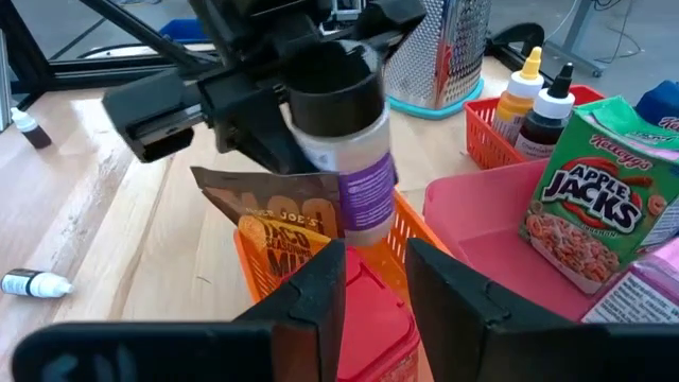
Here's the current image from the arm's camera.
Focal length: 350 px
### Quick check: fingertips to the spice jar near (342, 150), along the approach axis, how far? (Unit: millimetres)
roughly 59 millimetres

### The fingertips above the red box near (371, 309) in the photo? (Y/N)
Y

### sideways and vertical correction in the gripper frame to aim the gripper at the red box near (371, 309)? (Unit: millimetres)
right 3 millimetres, down 50 millimetres

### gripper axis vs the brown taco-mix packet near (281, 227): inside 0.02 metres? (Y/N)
N

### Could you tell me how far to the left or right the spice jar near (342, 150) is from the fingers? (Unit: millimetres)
left 10 millimetres

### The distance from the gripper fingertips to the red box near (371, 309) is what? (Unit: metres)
roughly 0.060 metres

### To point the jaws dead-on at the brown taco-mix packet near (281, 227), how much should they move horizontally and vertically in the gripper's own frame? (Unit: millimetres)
left 43 millimetres, down 27 millimetres

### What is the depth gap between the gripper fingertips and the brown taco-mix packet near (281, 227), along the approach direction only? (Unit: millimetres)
roughly 71 millimetres

